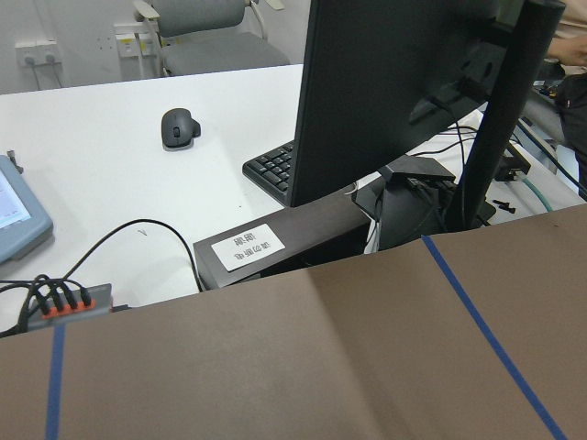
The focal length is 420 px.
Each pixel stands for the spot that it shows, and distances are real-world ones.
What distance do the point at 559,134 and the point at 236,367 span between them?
5.147 feet

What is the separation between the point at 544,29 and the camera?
17.37 inches

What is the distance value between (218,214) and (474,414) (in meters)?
0.445

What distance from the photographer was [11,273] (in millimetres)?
564

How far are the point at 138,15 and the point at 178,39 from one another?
10.55 inches

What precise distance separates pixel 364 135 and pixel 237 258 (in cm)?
20.9

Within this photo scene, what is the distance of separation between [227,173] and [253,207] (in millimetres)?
97

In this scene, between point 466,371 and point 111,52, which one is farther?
point 111,52

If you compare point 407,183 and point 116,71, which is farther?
point 116,71

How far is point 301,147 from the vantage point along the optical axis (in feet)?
1.384

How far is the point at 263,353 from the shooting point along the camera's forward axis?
0.393 m

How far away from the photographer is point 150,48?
6.726 feet

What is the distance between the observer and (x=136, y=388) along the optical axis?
1.194ft

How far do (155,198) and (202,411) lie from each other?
412 mm

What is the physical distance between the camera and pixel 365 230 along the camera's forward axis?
1.906 ft

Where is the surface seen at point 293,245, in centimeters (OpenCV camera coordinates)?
(-0.1, 3.4, 53.5)

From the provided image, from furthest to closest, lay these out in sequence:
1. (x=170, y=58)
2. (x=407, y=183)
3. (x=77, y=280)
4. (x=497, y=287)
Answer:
1. (x=170, y=58)
2. (x=407, y=183)
3. (x=77, y=280)
4. (x=497, y=287)

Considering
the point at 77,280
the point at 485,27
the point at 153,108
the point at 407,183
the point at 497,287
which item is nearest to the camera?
the point at 497,287

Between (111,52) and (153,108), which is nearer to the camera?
(153,108)

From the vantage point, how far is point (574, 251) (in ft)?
1.643

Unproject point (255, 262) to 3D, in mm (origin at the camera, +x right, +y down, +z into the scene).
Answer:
(-47, 53, 512)

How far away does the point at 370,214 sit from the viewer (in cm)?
67.3

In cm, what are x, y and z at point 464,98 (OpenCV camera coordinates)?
(24.0, -17.0, 60.0)
